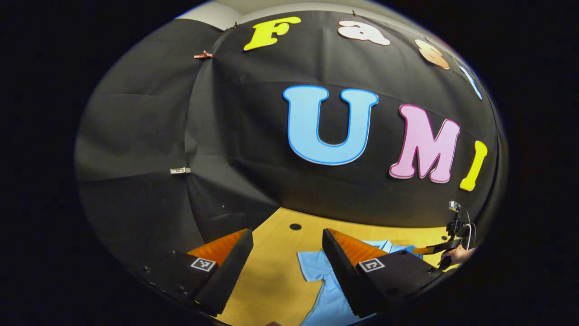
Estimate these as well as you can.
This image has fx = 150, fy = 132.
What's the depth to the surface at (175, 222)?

49.8 centimetres.

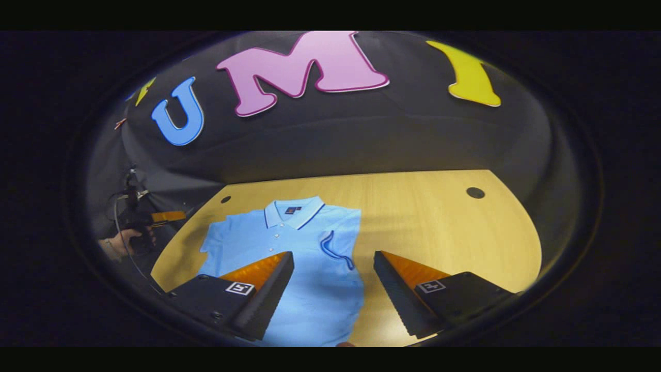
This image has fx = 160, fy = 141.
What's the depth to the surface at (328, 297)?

21.2 centimetres.

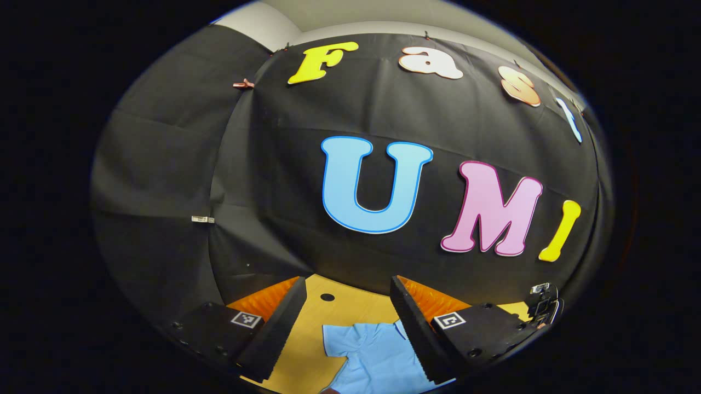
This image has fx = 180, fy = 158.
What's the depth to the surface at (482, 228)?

43.0 centimetres.

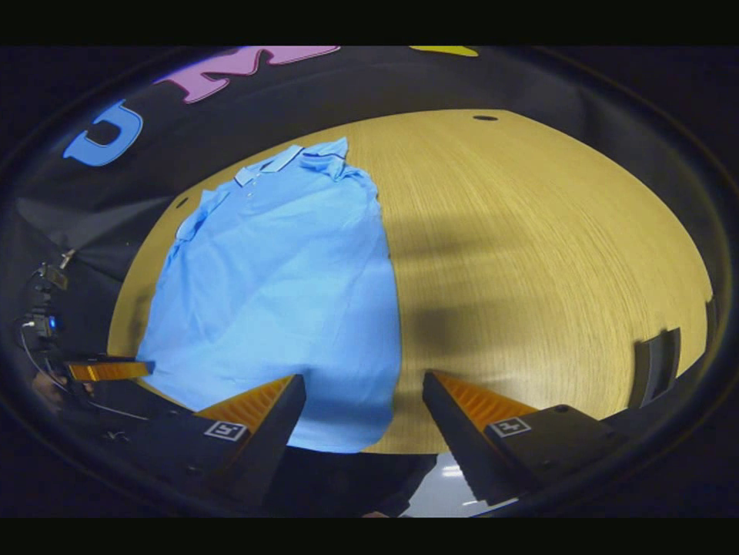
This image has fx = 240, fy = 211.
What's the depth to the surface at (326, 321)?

19.3 centimetres.

